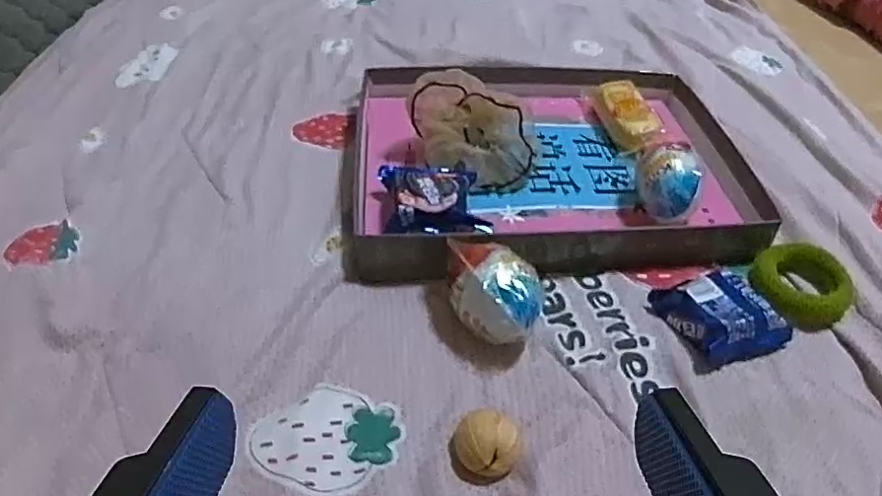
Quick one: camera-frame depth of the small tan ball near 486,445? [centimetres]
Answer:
~26.9 centimetres
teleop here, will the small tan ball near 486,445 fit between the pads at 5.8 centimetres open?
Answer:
yes
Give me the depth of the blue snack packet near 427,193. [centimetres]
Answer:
~41.1 centimetres
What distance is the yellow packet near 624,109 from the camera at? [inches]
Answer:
~19.8 inches
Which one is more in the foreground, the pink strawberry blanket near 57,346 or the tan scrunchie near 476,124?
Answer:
the pink strawberry blanket
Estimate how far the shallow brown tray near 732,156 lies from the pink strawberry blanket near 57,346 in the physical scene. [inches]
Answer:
~20.3 inches
